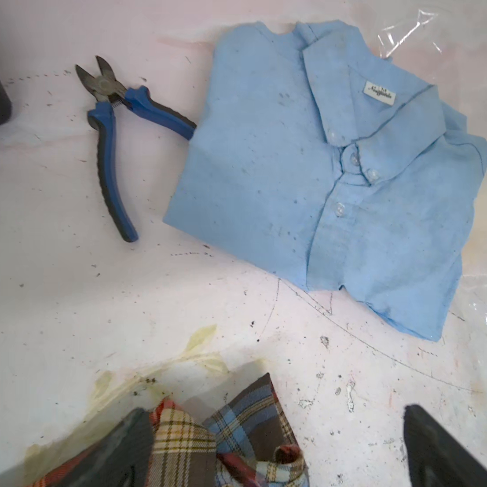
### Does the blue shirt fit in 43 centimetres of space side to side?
yes

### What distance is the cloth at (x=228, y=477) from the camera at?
approx. 17.9 centimetres

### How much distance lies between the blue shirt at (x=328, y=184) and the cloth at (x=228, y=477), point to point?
approx. 21.8 centimetres

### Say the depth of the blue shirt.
approx. 26.5 centimetres

